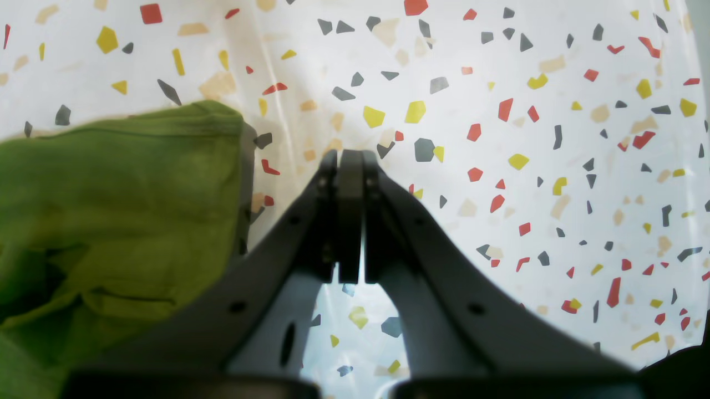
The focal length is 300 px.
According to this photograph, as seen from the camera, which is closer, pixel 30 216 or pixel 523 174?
pixel 30 216

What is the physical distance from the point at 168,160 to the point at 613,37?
0.27 m

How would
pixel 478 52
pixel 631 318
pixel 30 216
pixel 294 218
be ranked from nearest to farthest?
pixel 294 218 → pixel 30 216 → pixel 478 52 → pixel 631 318

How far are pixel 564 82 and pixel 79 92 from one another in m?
0.28

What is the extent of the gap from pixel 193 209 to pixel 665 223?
30.6 centimetres

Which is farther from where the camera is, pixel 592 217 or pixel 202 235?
pixel 592 217

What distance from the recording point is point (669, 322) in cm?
22.3

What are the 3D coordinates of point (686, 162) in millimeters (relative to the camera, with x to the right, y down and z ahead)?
(231, -26, 208)

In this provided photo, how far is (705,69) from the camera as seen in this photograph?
0.20 meters

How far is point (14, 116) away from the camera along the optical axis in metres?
0.15

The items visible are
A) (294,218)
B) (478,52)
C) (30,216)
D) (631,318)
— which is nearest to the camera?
(294,218)

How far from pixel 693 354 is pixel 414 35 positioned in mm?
318

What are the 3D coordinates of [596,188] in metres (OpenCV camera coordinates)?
(0.160, -0.008, 0.200)

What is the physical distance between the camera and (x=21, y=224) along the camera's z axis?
0.461 feet

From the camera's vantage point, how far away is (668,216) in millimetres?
211

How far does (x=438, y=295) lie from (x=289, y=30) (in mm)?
160

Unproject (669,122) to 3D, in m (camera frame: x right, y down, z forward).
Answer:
(0.213, -0.052, 0.202)

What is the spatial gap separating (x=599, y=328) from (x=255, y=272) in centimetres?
25.6

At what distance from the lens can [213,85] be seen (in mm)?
162

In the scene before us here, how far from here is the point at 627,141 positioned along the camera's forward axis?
200 millimetres

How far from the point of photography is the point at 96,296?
15.0cm

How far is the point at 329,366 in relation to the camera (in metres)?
0.19

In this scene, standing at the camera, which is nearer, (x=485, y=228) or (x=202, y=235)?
(x=202, y=235)
